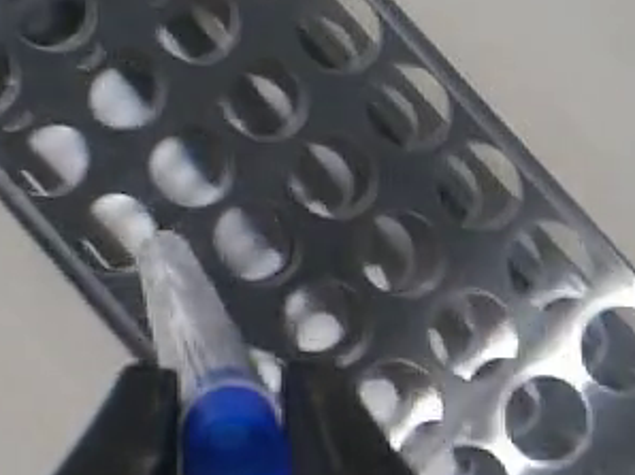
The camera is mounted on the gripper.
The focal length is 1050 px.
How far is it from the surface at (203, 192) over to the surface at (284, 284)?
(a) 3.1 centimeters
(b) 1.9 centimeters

(a) 3.1 centimeters

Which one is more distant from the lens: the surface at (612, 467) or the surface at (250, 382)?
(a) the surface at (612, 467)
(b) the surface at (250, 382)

(a) the surface at (612, 467)

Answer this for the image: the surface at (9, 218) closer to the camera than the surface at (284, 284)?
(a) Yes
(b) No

(b) No

